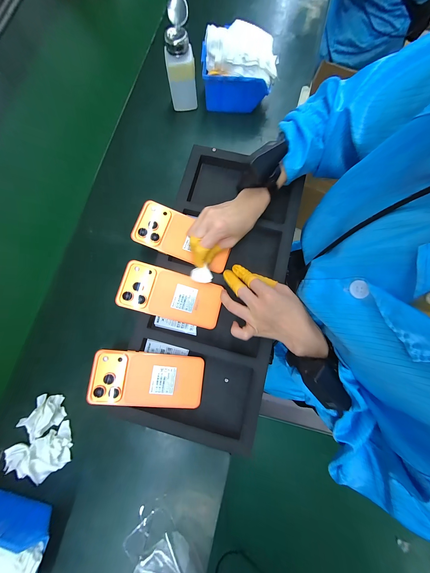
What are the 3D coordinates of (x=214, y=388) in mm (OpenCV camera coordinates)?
(0, 162, 309)

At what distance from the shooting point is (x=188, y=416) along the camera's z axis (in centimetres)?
29.3

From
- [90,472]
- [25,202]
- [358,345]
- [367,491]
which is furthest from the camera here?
[25,202]

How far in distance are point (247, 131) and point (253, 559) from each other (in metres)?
0.997

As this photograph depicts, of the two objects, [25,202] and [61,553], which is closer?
[61,553]

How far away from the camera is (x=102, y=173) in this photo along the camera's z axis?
385mm

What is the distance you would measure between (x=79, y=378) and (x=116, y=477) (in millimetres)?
170

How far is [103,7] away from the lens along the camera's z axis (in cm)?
61.5

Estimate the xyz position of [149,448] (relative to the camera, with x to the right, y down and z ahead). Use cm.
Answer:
(-11.5, 28.4, 33.9)

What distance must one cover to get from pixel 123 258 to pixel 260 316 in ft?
0.891

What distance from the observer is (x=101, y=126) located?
847 millimetres

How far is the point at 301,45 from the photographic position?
0.463 meters

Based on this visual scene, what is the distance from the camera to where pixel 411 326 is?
0.529 feet

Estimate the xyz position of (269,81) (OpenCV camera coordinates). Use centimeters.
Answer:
(10.2, -38.4, 36.4)

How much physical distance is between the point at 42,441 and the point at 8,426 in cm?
6.3

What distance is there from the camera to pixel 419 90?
187 millimetres

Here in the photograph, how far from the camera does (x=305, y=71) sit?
445mm

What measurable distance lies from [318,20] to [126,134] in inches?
21.84

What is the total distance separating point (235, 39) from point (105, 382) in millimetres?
601

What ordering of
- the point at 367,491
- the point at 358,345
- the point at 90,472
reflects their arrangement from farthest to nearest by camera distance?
the point at 90,472
the point at 367,491
the point at 358,345

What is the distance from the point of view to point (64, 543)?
284mm

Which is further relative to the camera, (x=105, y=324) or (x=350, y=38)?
(x=350, y=38)

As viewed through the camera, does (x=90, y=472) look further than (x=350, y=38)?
No
